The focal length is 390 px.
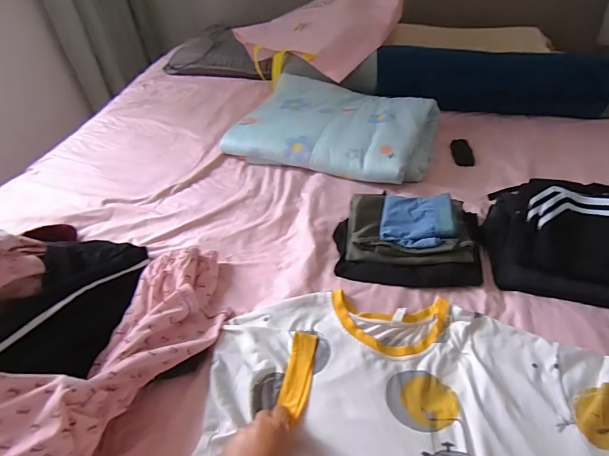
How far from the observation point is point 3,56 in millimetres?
1472

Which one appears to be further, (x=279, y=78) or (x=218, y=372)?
(x=279, y=78)

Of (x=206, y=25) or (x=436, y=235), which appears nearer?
(x=436, y=235)

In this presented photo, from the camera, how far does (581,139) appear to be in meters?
1.03

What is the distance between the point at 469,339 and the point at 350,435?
0.25 meters

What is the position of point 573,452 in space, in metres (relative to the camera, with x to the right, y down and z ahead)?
(0.352, 0.294, 0.487)

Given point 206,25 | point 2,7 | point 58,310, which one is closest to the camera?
point 58,310

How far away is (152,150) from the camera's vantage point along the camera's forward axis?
116.4 cm

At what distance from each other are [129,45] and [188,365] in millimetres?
1719

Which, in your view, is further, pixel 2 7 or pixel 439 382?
pixel 2 7

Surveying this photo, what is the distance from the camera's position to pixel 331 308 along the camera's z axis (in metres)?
0.67

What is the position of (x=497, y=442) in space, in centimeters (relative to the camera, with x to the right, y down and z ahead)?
(25.7, 28.5, 50.2)

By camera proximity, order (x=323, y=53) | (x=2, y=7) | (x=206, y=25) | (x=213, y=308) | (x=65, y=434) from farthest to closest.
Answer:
1. (x=206, y=25)
2. (x=2, y=7)
3. (x=323, y=53)
4. (x=213, y=308)
5. (x=65, y=434)

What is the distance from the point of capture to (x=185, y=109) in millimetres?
1308

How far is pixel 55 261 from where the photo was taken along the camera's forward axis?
661 millimetres

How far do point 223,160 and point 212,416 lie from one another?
693 mm

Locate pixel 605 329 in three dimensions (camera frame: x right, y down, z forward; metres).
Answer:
(0.502, 0.170, 0.608)

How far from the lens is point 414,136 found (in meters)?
0.95

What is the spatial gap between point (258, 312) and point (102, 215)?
0.47 metres

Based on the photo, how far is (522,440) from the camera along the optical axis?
500mm

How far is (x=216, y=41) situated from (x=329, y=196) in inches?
38.23

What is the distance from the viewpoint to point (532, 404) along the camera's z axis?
53.6 cm

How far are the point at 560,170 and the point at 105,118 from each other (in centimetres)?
134.5
